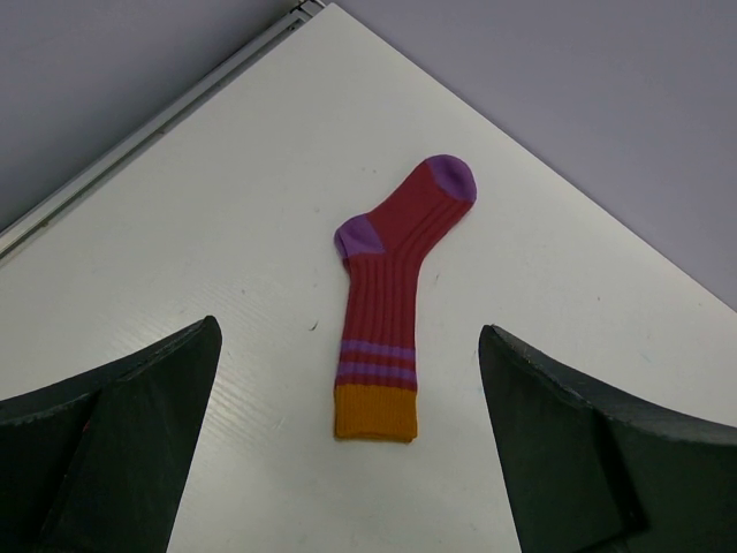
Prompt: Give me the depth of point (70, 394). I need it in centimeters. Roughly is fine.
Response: 8 centimeters

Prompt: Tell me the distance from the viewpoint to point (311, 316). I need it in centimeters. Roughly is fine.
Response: 41 centimeters

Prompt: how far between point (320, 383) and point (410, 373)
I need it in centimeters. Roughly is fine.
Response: 8 centimeters

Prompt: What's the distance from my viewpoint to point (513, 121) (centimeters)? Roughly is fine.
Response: 60 centimeters

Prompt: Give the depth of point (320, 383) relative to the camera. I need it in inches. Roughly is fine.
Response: 15 inches

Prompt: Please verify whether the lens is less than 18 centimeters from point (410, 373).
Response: no

